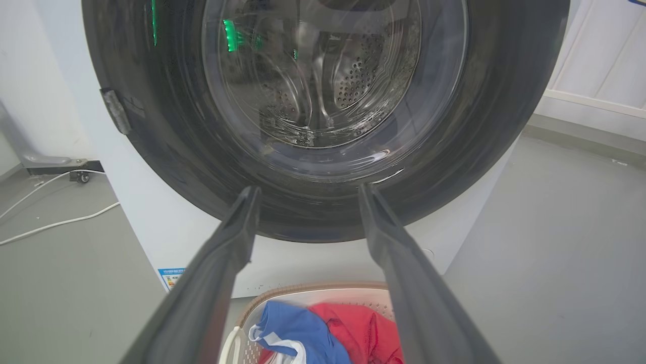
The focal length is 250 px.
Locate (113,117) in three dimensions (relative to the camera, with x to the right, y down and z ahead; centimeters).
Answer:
(-21.3, -5.8, 24.8)

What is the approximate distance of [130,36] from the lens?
0.22 metres

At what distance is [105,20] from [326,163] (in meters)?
0.29

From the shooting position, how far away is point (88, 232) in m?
0.69

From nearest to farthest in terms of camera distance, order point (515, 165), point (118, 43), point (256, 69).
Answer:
point (118, 43), point (256, 69), point (515, 165)

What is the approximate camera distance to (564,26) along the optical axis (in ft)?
0.78

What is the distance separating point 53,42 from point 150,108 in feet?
0.37

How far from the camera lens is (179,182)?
30.5cm

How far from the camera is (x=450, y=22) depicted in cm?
28.3

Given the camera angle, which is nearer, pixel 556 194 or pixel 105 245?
pixel 105 245

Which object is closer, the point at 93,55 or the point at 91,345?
the point at 93,55

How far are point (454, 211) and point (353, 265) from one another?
220mm

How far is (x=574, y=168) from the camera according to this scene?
3.500ft

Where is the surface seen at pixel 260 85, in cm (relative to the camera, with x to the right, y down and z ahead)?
(-7.7, -11.4, 31.8)

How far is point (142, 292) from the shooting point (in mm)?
545

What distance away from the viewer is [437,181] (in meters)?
0.35

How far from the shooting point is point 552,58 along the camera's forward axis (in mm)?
262

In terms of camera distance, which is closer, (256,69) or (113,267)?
(256,69)

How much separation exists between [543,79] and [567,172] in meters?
1.13

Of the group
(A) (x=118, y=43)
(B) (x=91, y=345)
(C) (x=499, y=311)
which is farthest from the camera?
(C) (x=499, y=311)

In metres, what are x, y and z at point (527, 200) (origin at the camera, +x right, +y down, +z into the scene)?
(0.753, 0.097, 0.873)

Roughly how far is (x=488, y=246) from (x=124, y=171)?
857 millimetres
